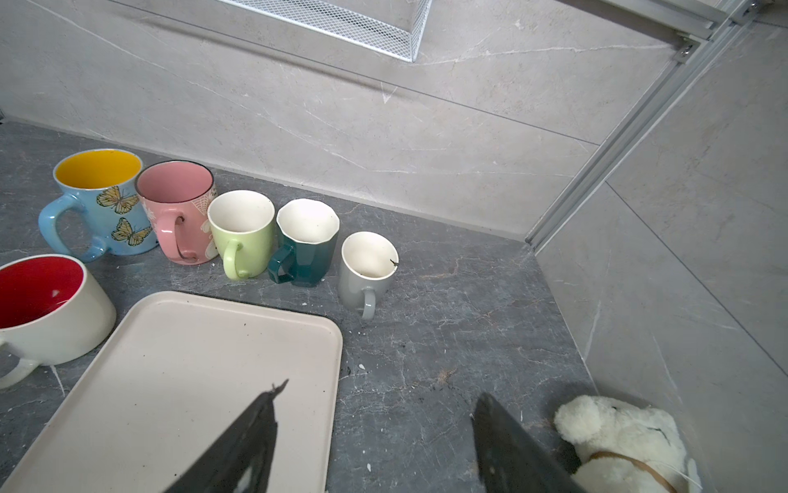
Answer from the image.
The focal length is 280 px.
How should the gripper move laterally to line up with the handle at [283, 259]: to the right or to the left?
left

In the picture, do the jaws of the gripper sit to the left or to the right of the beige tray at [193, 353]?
right

